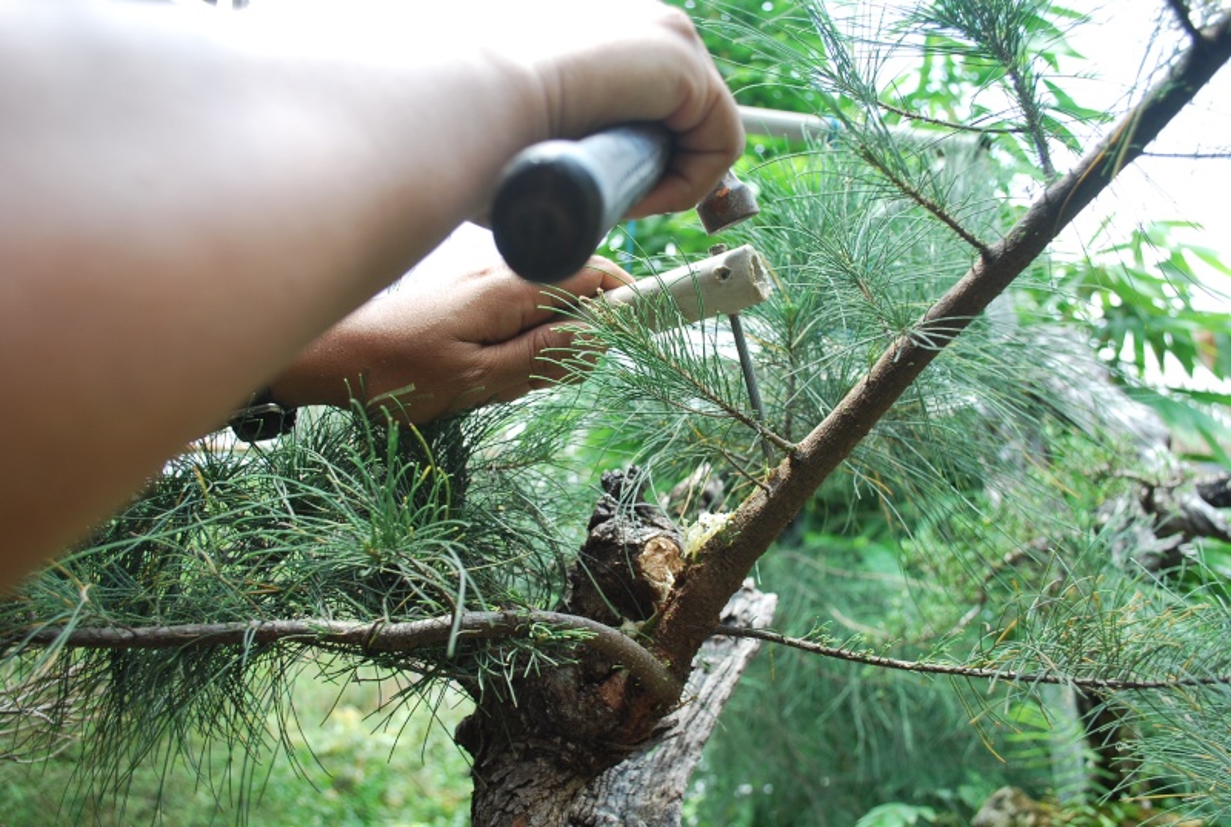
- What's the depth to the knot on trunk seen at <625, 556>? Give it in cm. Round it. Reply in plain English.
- The knot on trunk seen at <625, 556> lies at roughly 72 centimetres from the camera.
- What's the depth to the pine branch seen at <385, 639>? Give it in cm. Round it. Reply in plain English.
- The pine branch seen at <385, 639> lies at roughly 59 centimetres from the camera.
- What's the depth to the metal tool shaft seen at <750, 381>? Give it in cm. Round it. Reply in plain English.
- The metal tool shaft seen at <750, 381> lies at roughly 69 centimetres from the camera.
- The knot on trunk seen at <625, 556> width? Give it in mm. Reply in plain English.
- The knot on trunk seen at <625, 556> is roughly 52 millimetres across.
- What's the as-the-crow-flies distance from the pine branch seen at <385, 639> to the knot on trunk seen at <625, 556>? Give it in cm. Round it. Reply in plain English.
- A straight line from the pine branch seen at <385, 639> to the knot on trunk seen at <625, 556> would be 17 centimetres long.
